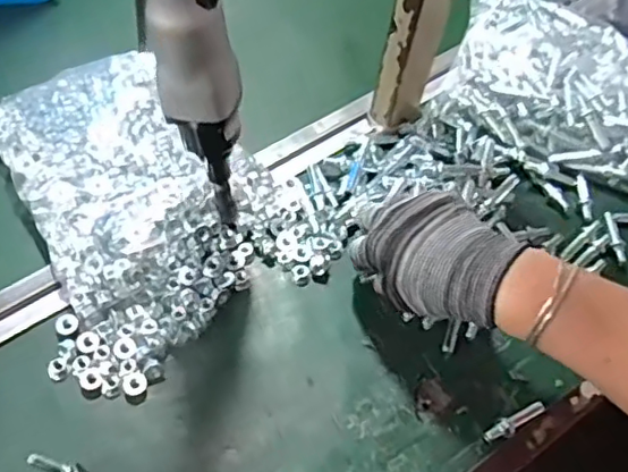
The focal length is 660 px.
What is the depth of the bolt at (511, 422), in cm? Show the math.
Endpoints: (483, 438), (545, 407)
Physical span ~ 4.9 cm
Span in the image = sqrt((545 - 483)**2 + (438 - 407)**2) = 69 px
Distance = focal length * physical span / span in the image = 660 * 4.9 / 69 = 46.9 cm
